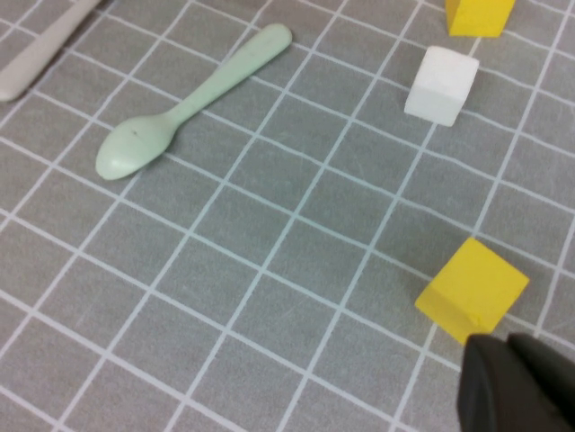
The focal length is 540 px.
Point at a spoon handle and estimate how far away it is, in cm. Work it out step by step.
Position in the image: (274, 38)
Edges: (223, 65), (237, 83)
Size in the image = sqrt((237 - 223)^2 + (83 - 65)^2) = 23 px
Actual size: about 1.4 cm
Distance = focal length * actual size / size in the image = 540 * 1.4 / 23 = 32.9 cm
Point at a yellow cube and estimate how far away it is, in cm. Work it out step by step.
Position in the image: (478, 285)
Edges: (443, 329), (500, 257)
Size in the image = sqrt((500 - 443)^2 + (329 - 257)^2) = 92 px
Actual size: about 4.7 cm
Distance = focal length * actual size / size in the image = 540 * 4.7 / 92 = 27.6 cm
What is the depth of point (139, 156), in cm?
31.6
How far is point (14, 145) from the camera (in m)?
0.335
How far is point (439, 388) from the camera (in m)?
0.275
